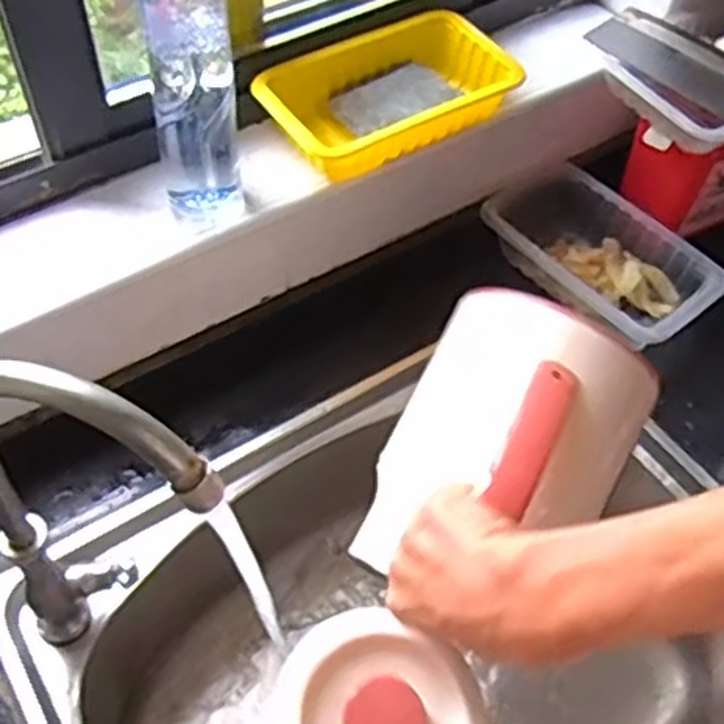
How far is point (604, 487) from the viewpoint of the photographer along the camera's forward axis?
0.600m

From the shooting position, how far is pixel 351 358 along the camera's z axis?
0.856 meters

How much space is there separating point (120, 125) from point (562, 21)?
0.459 m

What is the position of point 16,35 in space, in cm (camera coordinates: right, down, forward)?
(-23.7, -22.4, 58.1)

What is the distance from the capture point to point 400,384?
2.560 feet

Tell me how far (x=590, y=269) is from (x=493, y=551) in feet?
1.543

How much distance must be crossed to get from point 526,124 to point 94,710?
0.648 metres

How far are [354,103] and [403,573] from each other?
431mm

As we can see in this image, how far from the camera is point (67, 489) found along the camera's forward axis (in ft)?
2.333

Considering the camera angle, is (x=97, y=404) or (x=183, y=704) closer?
(x=97, y=404)

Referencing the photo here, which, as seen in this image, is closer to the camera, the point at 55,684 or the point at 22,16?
the point at 22,16

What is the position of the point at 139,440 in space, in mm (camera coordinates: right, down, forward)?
(-107, 38, 421)

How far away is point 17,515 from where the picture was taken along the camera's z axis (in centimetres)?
54.8

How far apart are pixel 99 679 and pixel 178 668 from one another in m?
0.078

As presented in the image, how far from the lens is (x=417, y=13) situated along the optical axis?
78.4 cm

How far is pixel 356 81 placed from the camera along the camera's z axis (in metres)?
0.790

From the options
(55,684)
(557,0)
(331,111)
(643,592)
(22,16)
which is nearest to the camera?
(643,592)

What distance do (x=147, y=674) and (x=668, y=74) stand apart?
2.303 feet

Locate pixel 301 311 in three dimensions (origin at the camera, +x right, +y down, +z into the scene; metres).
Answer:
(-0.058, -0.050, 0.847)

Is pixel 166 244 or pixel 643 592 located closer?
pixel 643 592

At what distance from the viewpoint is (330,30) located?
2.483 feet

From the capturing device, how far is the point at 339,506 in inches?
35.52

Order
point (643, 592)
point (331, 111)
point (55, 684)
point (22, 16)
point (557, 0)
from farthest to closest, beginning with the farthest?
point (557, 0) → point (331, 111) → point (55, 684) → point (22, 16) → point (643, 592)
